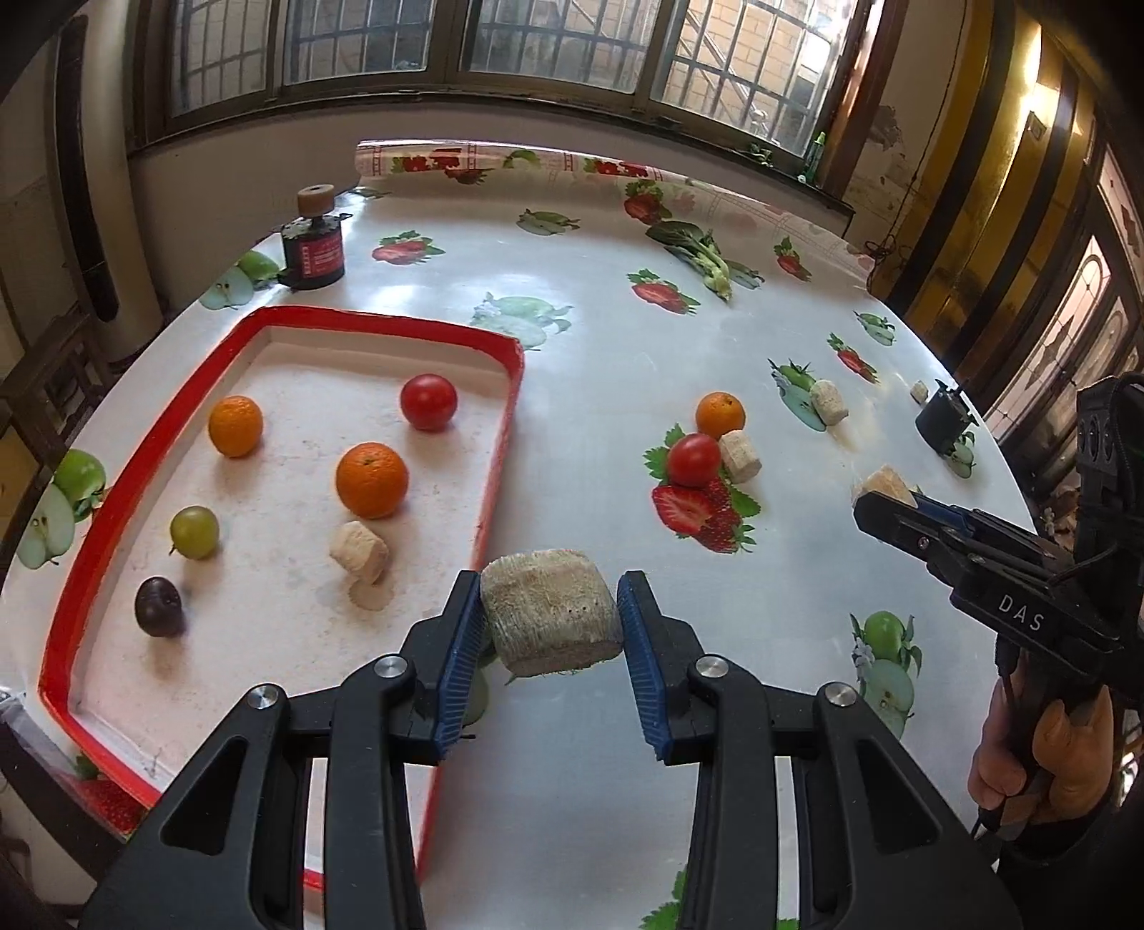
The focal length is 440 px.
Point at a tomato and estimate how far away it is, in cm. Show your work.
Position in the image: (427, 401)
Edge pixels: (428, 373), (428, 433)
Apparent span = 433 - 373 = 60 px
True span ~ 3.3 cm
Distance = focal length * true span / apparent span = 440 * 3.3 / 60 = 24.2 cm
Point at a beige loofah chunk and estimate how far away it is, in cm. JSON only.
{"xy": [549, 612], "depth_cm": 10.0}
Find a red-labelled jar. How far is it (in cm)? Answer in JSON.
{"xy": [313, 247], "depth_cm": 30.6}
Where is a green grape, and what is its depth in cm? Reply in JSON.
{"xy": [194, 530], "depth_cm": 15.9}
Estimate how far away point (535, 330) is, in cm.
33.5
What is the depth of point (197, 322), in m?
0.263
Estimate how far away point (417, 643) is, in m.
0.086
